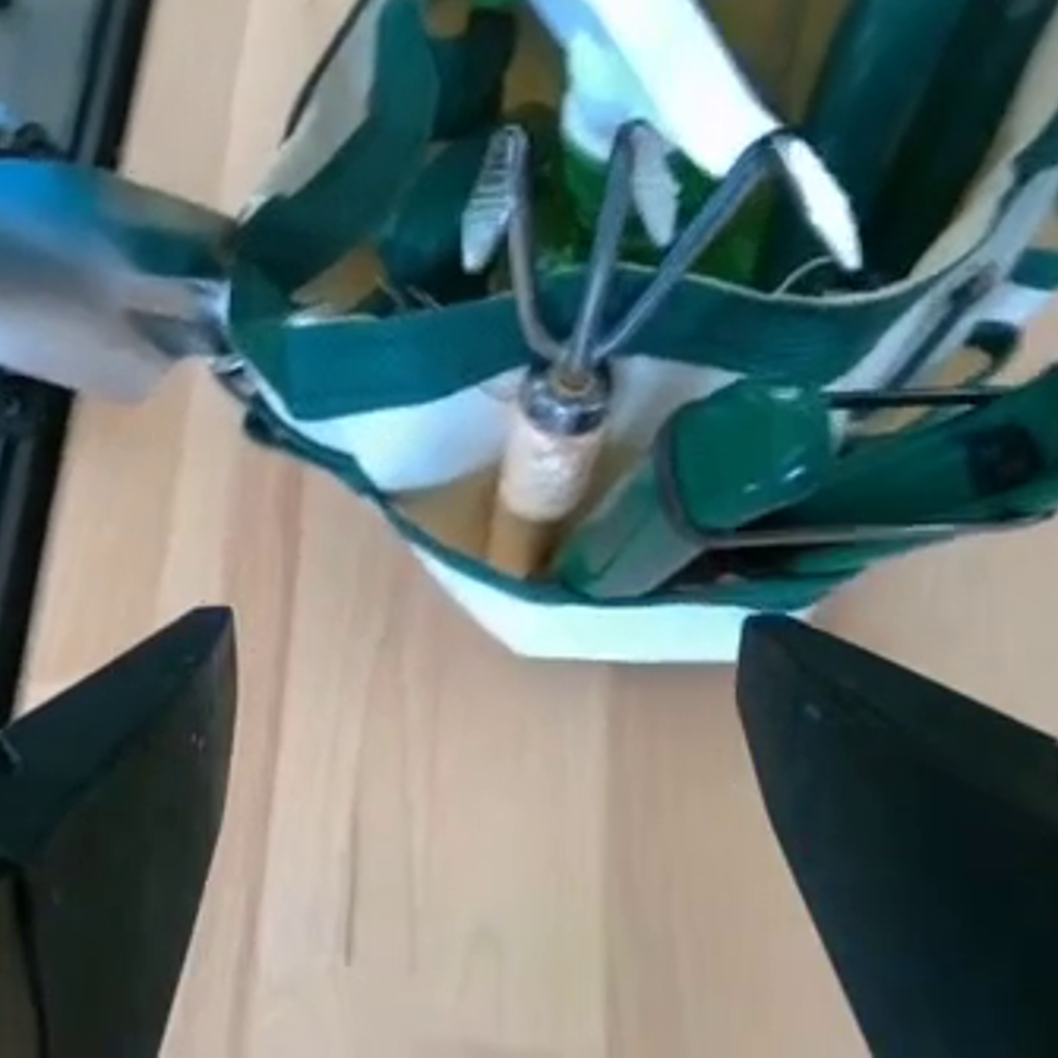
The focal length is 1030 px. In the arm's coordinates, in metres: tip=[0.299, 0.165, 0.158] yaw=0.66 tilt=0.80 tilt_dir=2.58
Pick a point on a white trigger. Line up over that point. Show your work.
White trigger: at (664, 48)
Going straight down, the gripper lands at: (669, 793)
Error right in the image: about 0.023 m
Error up in the image: about 0.102 m
Image right, in the arm's axes = (cos(yaw), sin(yaw)) = (cos(0.66), sin(0.66)) = (0.790, 0.613)
Image up, in the arm's axes = (-sin(yaw), cos(yaw)) = (-0.613, 0.790)
Move = error right * image right + error up * image up = 0.023 * (0.790, 0.613) + 0.102 * (-0.613, 0.790) = (-0.044, 0.095) m
New position = tip + move = (0.299, 0.165) + (-0.044, 0.095) = (0.255, 0.260) m
Length of the move = sqrt((-0.044)^2 + 0.095^2) = 0.105 m
Lined up to begin with (within 0.02 m)? 0.105 >= 0.02, so no
